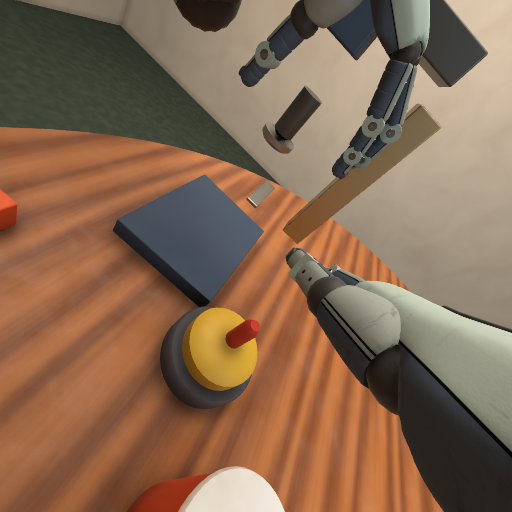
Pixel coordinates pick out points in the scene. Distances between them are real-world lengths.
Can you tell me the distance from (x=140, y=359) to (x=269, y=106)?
243.6 cm

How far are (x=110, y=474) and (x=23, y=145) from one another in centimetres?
38.8

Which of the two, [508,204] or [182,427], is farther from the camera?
[508,204]

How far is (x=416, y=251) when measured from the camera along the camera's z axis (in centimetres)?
244.5

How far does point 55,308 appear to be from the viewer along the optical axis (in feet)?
0.86

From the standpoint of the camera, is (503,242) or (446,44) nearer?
(446,44)

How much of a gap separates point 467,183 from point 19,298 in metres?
2.66

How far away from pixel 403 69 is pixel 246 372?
28.8cm

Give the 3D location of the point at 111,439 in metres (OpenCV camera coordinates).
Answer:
(-0.129, 0.164, 0.235)

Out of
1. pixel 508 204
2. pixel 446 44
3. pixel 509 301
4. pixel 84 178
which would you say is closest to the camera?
pixel 446 44

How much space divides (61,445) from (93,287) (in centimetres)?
14.6

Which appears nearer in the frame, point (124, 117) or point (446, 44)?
point (446, 44)

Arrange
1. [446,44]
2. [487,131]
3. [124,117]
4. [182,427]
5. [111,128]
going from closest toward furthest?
[446,44]
[182,427]
[111,128]
[124,117]
[487,131]

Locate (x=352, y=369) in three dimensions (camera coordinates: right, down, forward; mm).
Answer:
(29, 34, 79)

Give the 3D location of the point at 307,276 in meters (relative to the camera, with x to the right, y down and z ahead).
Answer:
(0.023, 0.009, 0.117)

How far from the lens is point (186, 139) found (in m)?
2.00

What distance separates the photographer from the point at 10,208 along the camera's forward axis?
0.847 ft

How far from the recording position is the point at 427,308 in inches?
3.06

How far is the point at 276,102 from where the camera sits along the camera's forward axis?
222.9cm

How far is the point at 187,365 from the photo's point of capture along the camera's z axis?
0.28 metres

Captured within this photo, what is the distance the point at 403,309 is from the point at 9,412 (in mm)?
292

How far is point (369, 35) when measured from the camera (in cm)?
22.3

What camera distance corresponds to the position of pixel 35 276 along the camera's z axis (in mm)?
268
